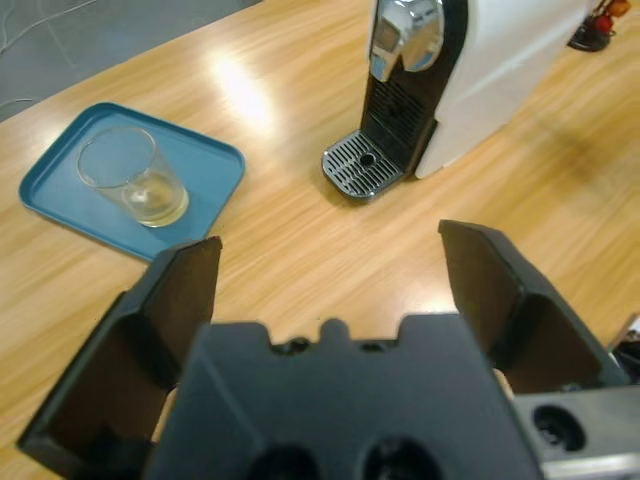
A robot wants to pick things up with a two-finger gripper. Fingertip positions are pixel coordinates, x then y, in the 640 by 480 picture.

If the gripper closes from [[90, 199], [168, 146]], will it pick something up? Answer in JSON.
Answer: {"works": true}

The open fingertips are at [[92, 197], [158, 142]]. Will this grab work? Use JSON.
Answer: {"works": true}

